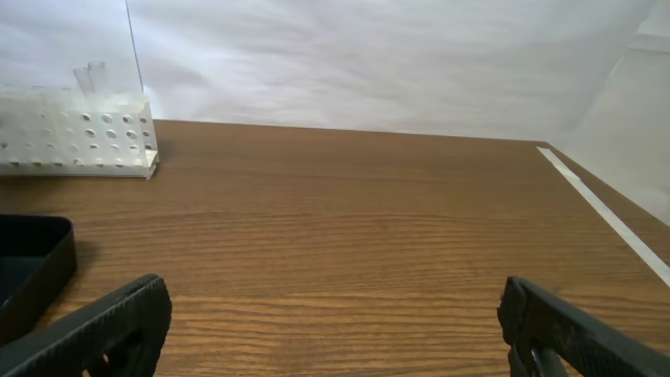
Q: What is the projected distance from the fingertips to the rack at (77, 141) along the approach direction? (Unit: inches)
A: 11.9 in.
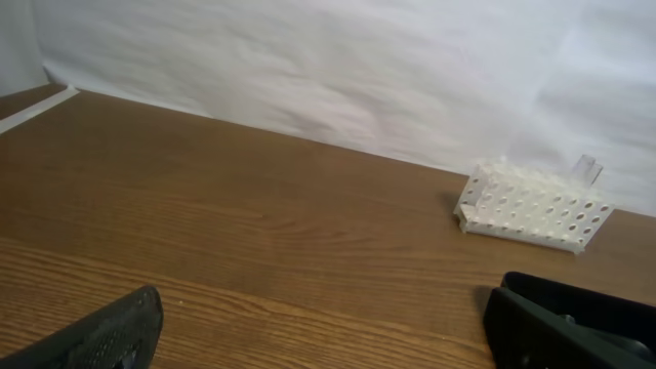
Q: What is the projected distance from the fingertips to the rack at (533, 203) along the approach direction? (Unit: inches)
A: 13.0 in.
